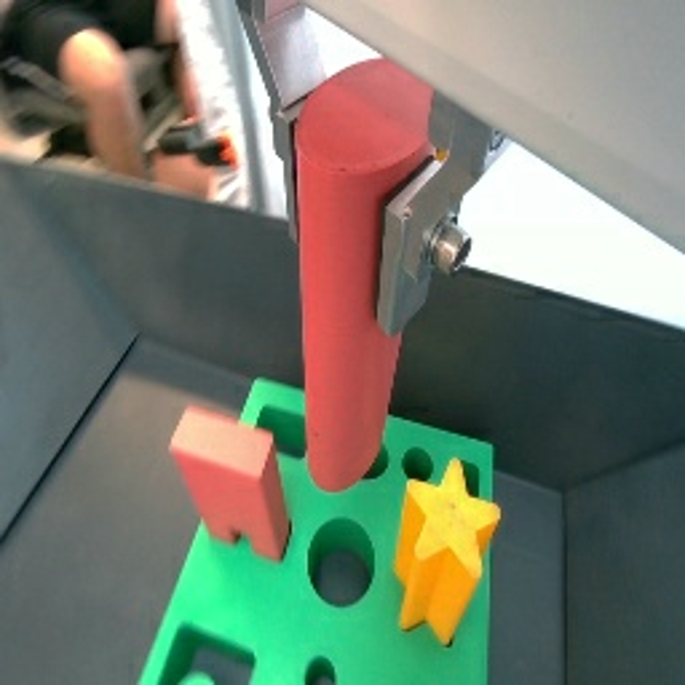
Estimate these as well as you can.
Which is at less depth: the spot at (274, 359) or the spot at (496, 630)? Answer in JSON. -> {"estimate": "spot at (496, 630)"}
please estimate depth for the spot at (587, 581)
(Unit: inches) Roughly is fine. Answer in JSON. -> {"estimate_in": 13}
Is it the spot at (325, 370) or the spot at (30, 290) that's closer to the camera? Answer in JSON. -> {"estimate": "spot at (325, 370)"}
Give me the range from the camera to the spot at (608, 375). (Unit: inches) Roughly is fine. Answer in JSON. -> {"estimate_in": 13}
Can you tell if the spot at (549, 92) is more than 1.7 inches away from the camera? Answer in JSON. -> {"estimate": true}
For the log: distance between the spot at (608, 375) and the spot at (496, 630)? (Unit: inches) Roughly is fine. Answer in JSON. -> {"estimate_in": 7}
